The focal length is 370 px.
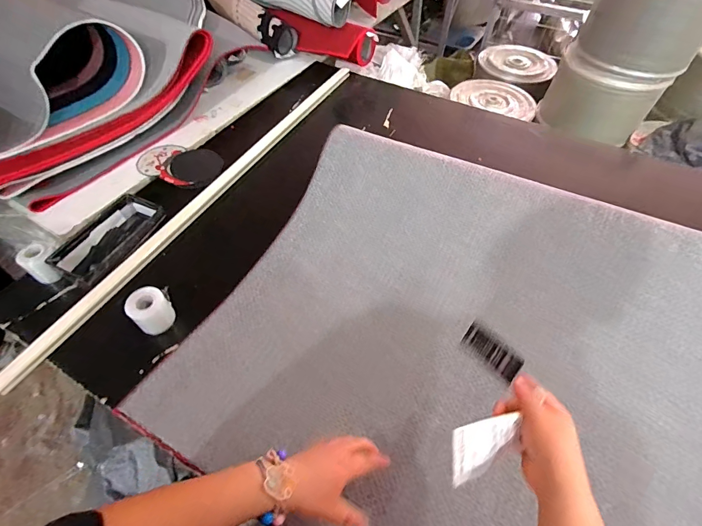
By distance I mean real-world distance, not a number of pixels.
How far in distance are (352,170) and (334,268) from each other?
0.727 feet

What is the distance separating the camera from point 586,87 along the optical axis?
59.66 inches

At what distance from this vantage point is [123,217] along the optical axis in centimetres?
81.0

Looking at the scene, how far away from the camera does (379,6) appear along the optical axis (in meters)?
1.438

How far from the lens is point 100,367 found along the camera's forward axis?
2.525 ft

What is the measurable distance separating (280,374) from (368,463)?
213 millimetres

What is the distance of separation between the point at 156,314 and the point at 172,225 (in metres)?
0.228

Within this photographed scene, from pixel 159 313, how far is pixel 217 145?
564 millimetres

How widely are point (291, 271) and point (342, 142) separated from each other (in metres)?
0.308

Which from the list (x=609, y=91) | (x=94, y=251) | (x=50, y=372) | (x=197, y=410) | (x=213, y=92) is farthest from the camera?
(x=609, y=91)

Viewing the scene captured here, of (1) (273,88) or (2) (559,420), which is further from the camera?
(1) (273,88)

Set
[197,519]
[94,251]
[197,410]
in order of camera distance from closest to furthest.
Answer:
[197,519] → [197,410] → [94,251]

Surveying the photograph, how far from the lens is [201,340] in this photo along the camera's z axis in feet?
2.062

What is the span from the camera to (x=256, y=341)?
643 millimetres

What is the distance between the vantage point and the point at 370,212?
76.6 centimetres

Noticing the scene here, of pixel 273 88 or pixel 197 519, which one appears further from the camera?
pixel 273 88

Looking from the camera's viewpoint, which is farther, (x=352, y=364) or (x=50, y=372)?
(x=50, y=372)

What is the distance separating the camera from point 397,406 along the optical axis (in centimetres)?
58.6

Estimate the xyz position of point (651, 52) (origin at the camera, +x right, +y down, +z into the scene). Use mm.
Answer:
(1098, -772, 1342)

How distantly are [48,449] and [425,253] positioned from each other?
1391 millimetres

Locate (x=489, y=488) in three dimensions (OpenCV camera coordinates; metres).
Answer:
(0.195, 0.317, 0.516)

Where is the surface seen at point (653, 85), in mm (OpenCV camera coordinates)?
(1158, -678, 1403)

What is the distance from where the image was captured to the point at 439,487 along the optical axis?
513 mm
